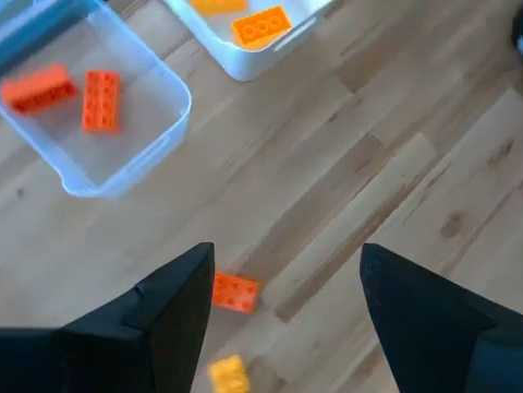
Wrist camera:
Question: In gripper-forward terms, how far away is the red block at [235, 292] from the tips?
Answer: About 205 millimetres.

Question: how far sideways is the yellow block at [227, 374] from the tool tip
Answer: Just about 45 millimetres to the left.

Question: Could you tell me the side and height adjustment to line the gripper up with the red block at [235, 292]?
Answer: Move 37 millimetres to the left and 152 millimetres down to align with the red block at [235, 292].

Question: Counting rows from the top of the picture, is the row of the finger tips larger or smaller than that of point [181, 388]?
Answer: The row number is smaller for the finger tips.

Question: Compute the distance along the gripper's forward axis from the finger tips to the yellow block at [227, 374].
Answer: About 173 millimetres along the axis.

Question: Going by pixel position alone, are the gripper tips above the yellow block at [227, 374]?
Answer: Yes.

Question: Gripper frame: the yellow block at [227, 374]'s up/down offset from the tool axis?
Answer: 228 millimetres down.

